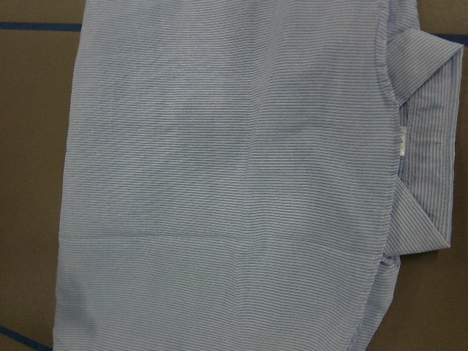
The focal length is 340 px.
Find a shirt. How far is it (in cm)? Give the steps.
Location: (234, 183)
Edge pixels: (63, 175), (453, 175)
Apparent size = 453 - 63 = 390 px
Physical size ≈ 38.4 cm
Distance = focal length × physical size / apparent size = 340 × 38.4 / 390 = 33.5 cm
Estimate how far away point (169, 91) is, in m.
0.35
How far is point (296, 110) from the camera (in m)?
0.31
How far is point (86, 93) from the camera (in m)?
0.39
